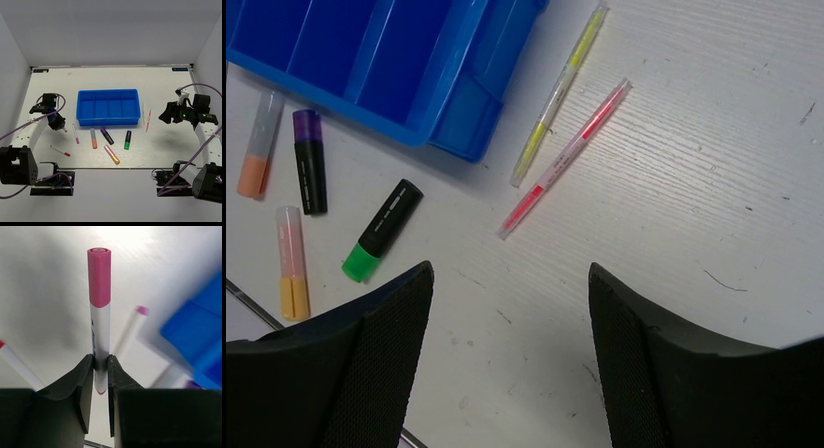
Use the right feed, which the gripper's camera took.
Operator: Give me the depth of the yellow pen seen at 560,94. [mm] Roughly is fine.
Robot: 282 mm
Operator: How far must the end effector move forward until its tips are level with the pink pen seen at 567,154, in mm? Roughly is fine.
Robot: 137 mm
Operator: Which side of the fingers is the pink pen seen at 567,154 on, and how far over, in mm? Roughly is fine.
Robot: Right: 37 mm
